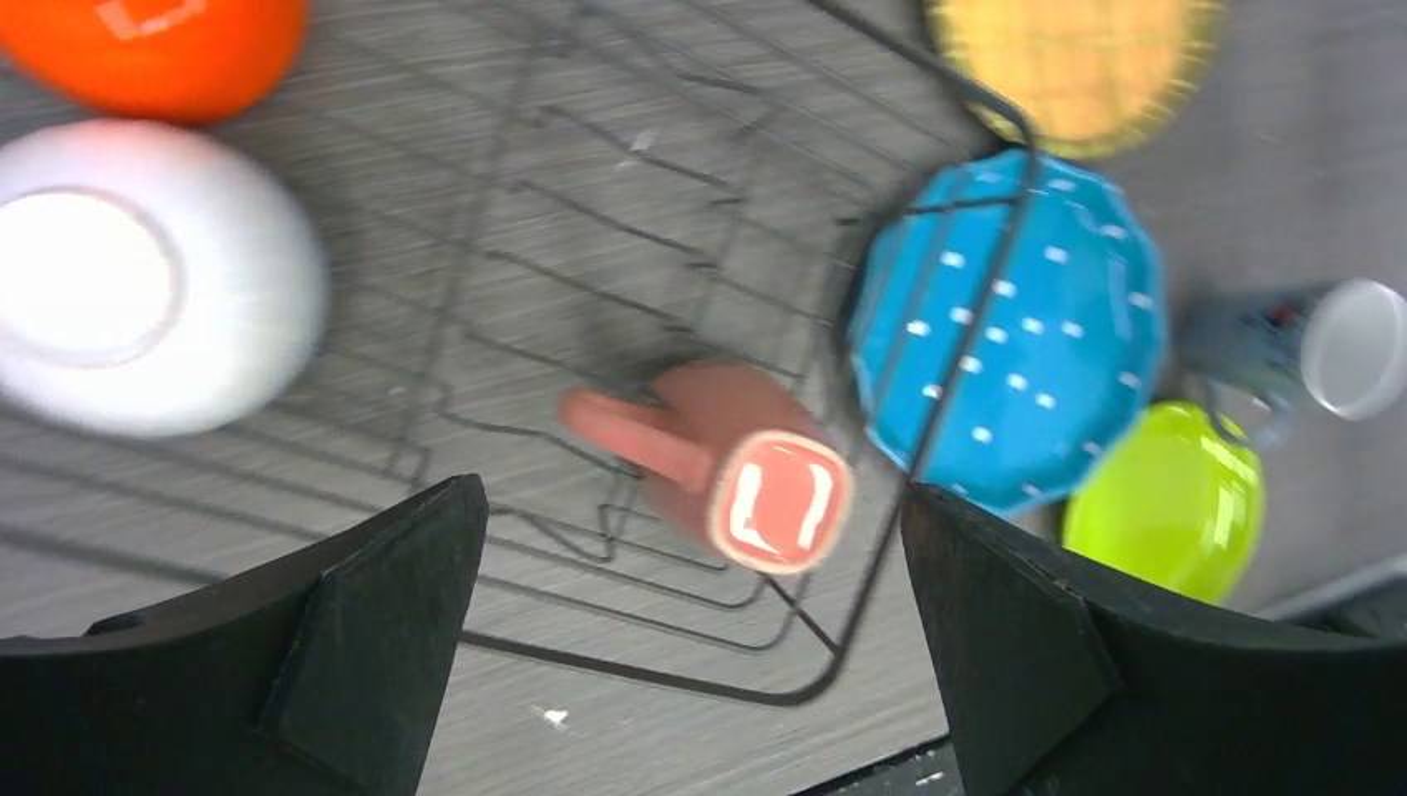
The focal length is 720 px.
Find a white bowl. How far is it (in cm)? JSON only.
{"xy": [163, 274], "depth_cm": 22.9}
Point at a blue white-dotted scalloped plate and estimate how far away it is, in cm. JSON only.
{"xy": [1052, 390], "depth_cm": 41.7}
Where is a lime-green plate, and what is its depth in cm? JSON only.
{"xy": [1165, 514], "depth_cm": 45.7}
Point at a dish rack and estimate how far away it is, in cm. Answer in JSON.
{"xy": [598, 178], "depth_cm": 34.1}
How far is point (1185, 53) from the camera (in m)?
0.393
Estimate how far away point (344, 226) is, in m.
0.316
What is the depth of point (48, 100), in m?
0.280
